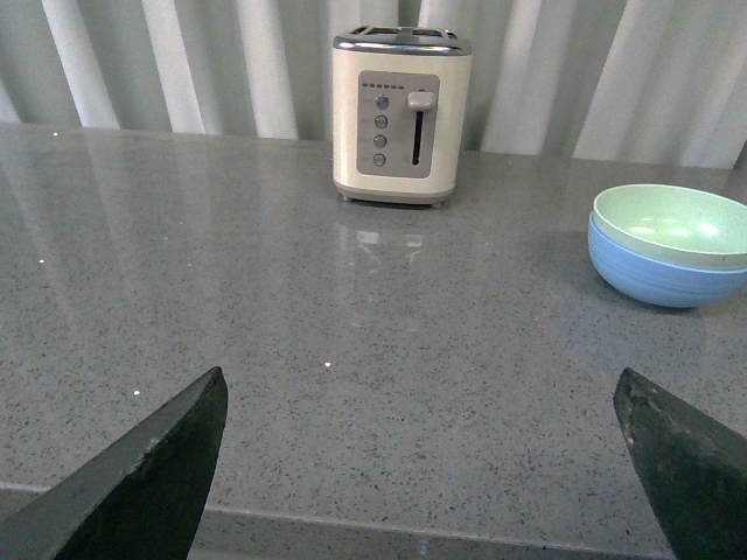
[request] Suppose you drive the end effector forward by 10 cm. Would you still come up short of the blue bowl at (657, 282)? Reply YES or NO.
[reply] YES
[request] Would a move to the left bring the gripper in line with the blue bowl? Reply YES or NO.
[reply] NO
